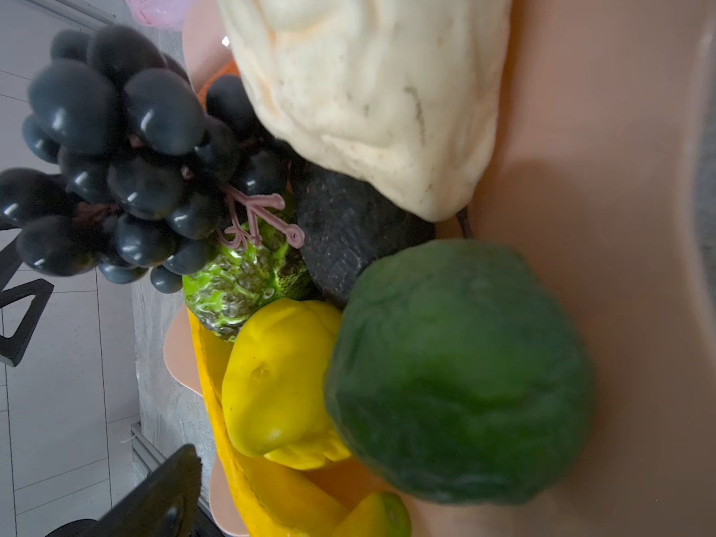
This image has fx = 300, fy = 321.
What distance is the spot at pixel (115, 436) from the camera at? I'd say 57.4 cm.
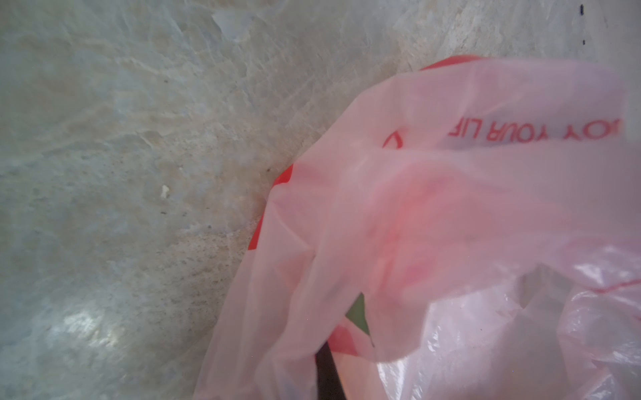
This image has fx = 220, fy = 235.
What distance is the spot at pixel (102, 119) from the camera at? I'd say 8.5 cm.
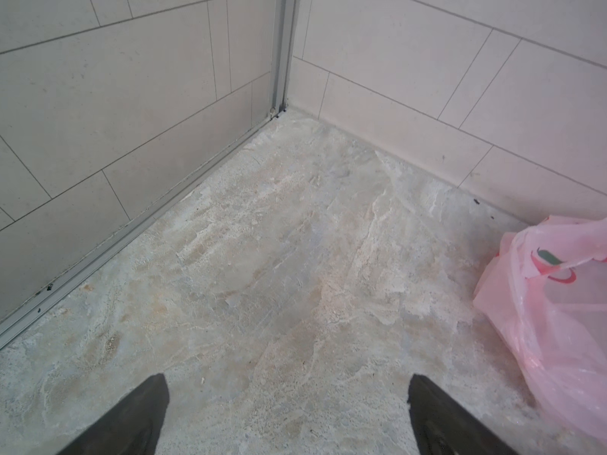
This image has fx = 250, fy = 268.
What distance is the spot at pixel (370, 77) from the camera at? I'd say 47.4 cm.
